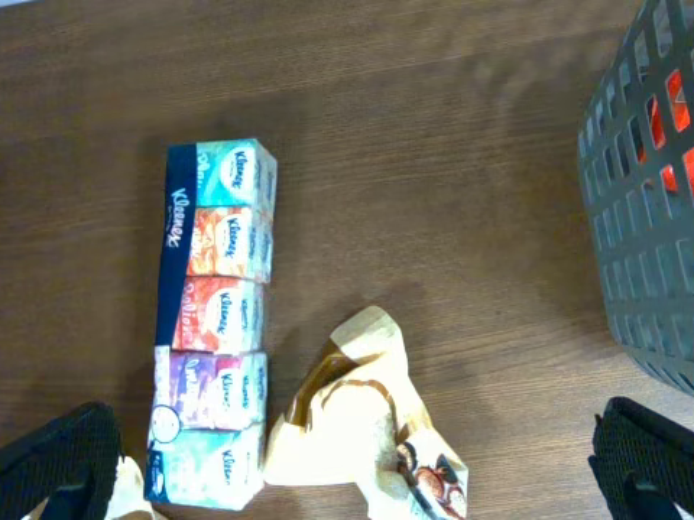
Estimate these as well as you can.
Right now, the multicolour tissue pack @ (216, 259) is 10.7 inches from the gripper tips.
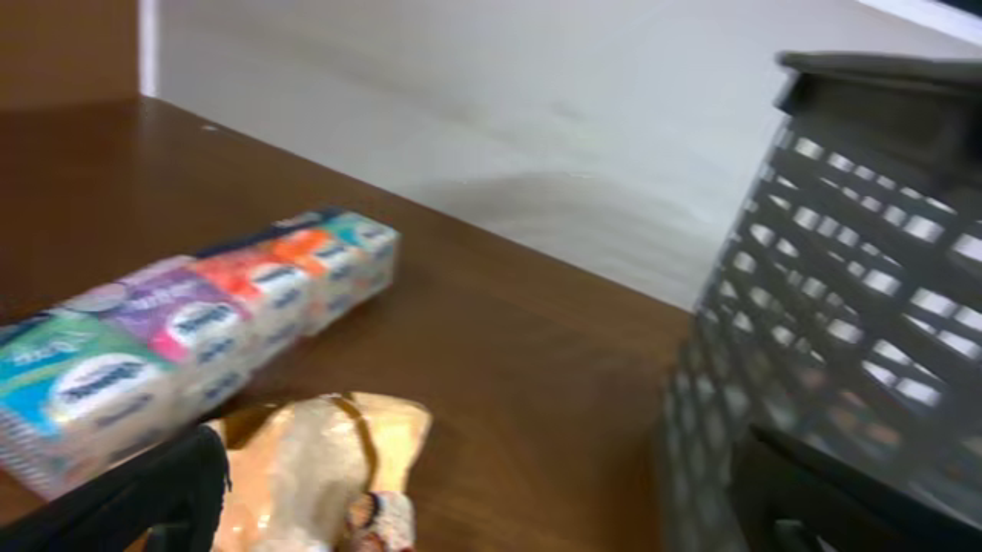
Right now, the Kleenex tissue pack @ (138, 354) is 8.3 inches from the gripper tips.
